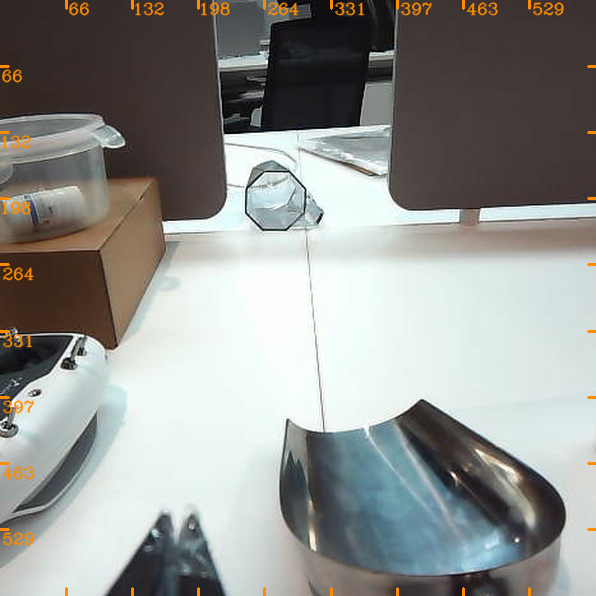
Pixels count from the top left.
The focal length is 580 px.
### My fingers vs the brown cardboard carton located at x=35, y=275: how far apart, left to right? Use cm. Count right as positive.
-15.6

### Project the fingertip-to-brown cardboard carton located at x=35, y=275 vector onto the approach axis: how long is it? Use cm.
35.7

